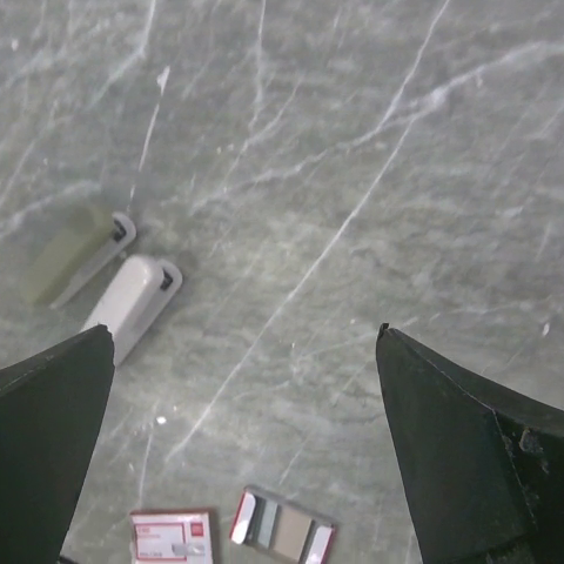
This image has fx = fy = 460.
Which one is the hand closer to, the box located at (175, 535) or the stapler located at (147, 281)?
a: the box
b: the stapler
b: the stapler
